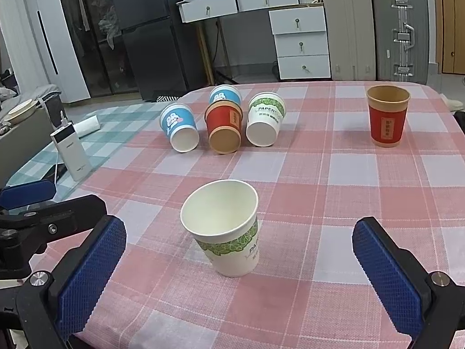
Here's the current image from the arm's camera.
Suppose something hits the blue rabbit cup at column 179, row 126 on the side next to the white green-leaf cup at column 265, row 119. Does the blue rabbit cup at column 179, row 126 move right or left in the image?
=> left
If a reach ended at the blue rabbit cup at column 179, row 126 instead of the white green-leaf cup at column 265, row 119, which way must the arm go to fix it, right or left?
=> right
